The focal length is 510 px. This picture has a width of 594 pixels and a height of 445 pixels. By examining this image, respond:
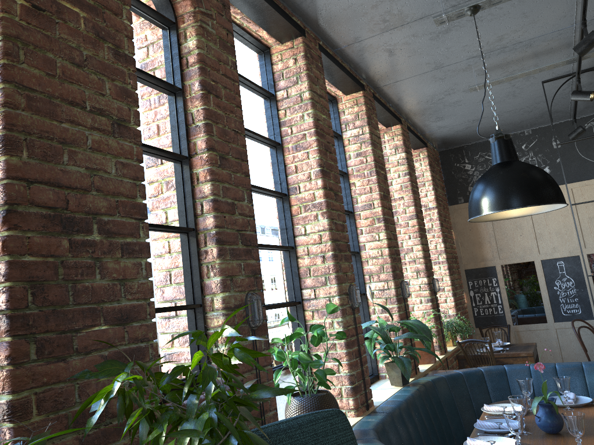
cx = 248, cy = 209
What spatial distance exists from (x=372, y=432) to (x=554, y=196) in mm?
1589

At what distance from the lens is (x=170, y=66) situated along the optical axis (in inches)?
88.7

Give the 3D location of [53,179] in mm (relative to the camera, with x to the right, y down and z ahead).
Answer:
(-541, -81, 1414)

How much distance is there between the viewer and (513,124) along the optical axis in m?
6.30

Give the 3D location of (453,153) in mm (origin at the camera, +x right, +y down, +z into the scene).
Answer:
(2825, -767, 7054)

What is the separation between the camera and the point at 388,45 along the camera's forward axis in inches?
153

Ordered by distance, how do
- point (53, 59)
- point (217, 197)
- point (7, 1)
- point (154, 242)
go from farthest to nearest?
point (217, 197) > point (154, 242) > point (53, 59) > point (7, 1)

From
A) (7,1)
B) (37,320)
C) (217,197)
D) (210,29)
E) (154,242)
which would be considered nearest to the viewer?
(37,320)

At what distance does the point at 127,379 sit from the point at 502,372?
147 inches

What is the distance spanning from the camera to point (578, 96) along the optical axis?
4.54 m

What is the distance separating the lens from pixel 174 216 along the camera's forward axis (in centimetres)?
207

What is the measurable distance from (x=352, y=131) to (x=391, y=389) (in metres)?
2.10

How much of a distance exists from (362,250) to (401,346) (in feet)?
2.98

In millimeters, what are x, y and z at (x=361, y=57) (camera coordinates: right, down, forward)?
(882, -1198, 4018)

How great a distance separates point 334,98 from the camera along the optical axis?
447 cm

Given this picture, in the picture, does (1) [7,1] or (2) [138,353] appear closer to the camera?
(1) [7,1]

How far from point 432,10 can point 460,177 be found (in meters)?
4.00

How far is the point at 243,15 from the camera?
304cm

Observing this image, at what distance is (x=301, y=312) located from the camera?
10.3 ft

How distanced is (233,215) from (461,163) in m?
5.66

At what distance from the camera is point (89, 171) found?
155cm

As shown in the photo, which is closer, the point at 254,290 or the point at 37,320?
the point at 37,320

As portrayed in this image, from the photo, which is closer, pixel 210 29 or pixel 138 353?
pixel 138 353
